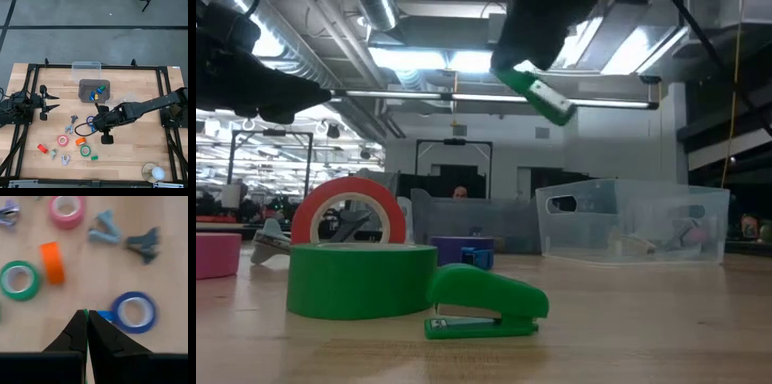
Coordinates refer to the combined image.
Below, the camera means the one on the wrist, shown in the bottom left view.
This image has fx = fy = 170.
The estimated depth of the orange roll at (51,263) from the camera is 225 mm.
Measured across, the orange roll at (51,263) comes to 26 mm.
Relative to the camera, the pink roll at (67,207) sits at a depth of 289 mm.
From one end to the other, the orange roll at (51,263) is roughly 59 mm.
